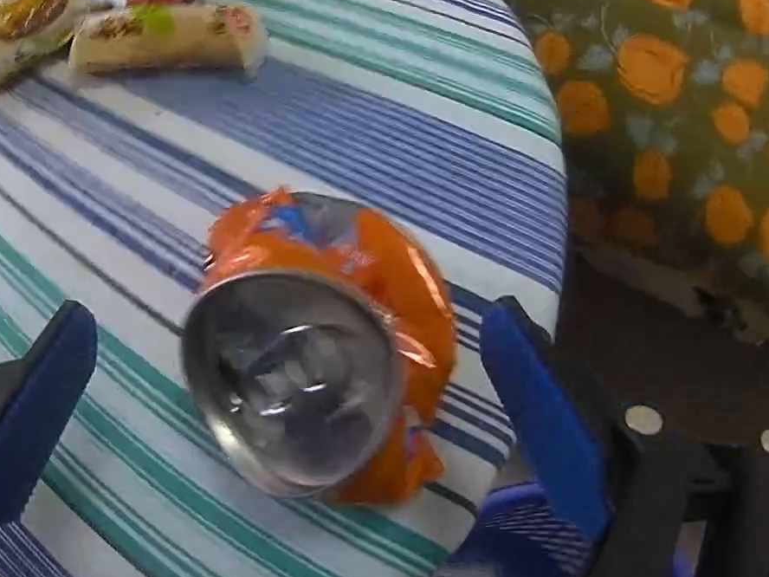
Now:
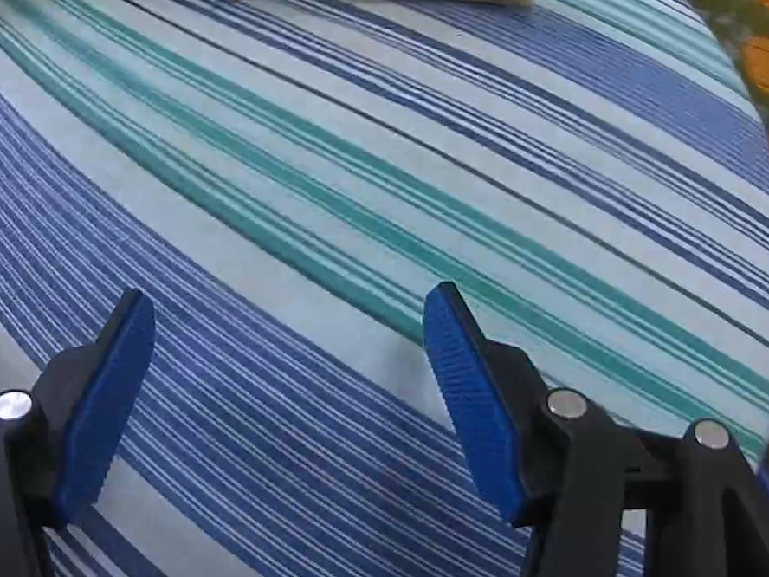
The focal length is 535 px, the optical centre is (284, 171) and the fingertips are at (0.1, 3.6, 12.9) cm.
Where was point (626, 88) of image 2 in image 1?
[340, 154]
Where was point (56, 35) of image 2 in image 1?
out of view
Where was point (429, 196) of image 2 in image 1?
[48, 296]
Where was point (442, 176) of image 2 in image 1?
[67, 276]
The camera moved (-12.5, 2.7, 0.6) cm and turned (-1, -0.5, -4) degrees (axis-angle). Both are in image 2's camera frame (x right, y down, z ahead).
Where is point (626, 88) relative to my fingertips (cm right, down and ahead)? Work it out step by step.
Same point in image 1: (340, 154)
Lens distortion: too large to triangulate
Estimated depth ≈ 19.5 cm
Right of the camera ≈ 14.8 cm
Down from the camera ≈ -3.6 cm
Offset = (right, down, depth) − fingertips = (14.8, -3.6, 19.5) − (0.1, 3.6, 12.9) = (14.7, -7.2, 6.6) cm
If I closed now, would that point be between the fingertips? no
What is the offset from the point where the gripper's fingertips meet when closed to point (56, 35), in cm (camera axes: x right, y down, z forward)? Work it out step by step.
Same point in image 1: out of view, so can't triangulate
Estimated depth ≈ 22.7 cm
Right of the camera ≈ -10.6 cm
Down from the camera ≈ -6.4 cm
Offset = (right, down, depth) − fingertips = (-10.6, -6.4, 22.7) − (0.1, 3.6, 12.9) = (-10.7, -10.0, 9.8) cm
If I closed now, would that point be between the fingertips? no
